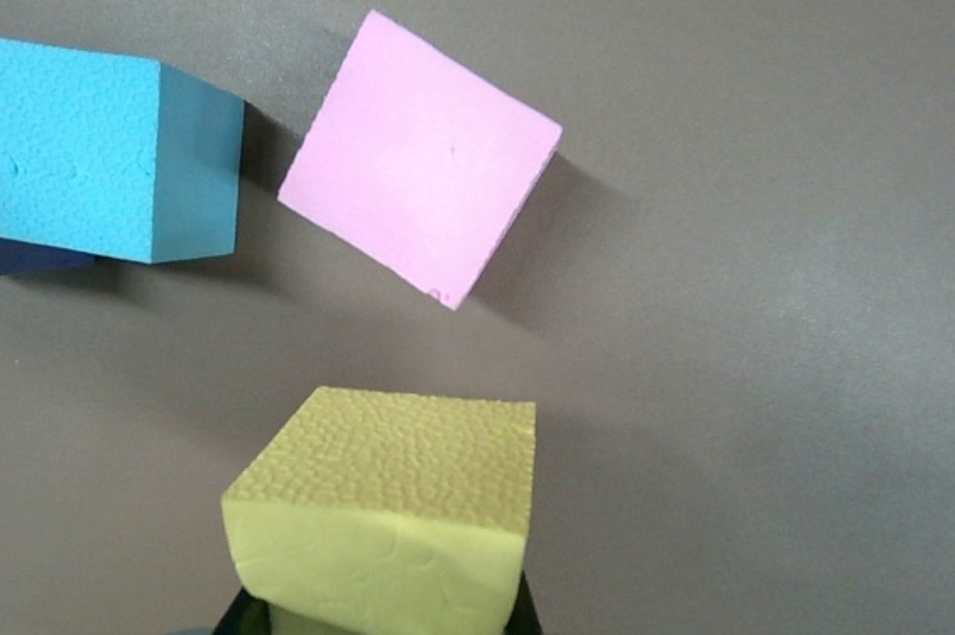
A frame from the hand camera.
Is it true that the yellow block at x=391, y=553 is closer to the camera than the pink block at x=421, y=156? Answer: yes
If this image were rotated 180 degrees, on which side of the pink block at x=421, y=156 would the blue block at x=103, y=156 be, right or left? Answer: right
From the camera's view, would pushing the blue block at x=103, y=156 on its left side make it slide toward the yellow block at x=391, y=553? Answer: yes
